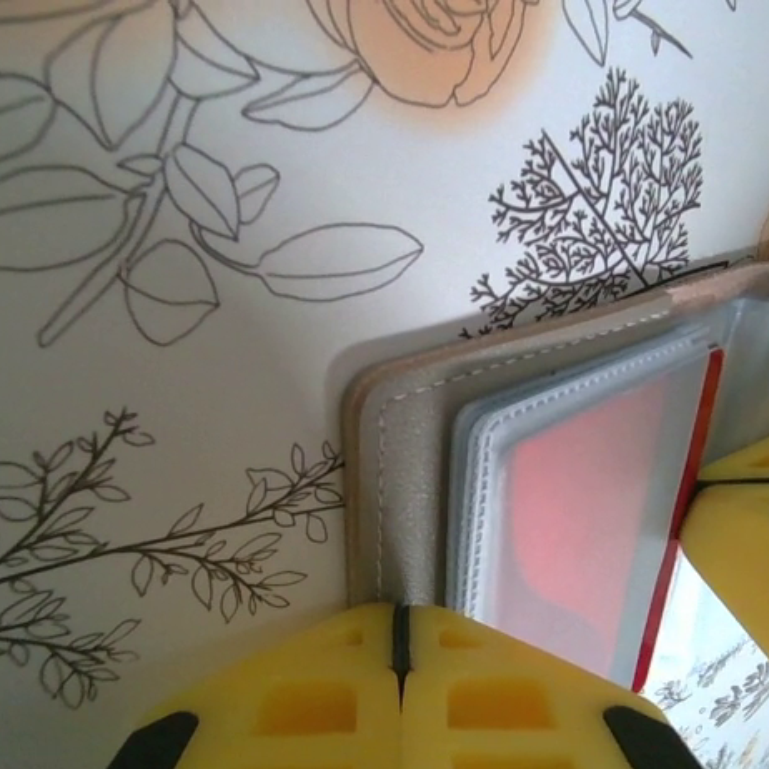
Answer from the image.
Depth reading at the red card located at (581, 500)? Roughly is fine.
4 inches
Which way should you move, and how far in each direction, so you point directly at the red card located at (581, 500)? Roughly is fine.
1 inch to the right, 1 inch up
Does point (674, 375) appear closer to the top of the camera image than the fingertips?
yes
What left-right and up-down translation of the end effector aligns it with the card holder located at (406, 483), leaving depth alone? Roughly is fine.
0 inches to the right, 1 inch up
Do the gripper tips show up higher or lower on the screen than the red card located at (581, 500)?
lower
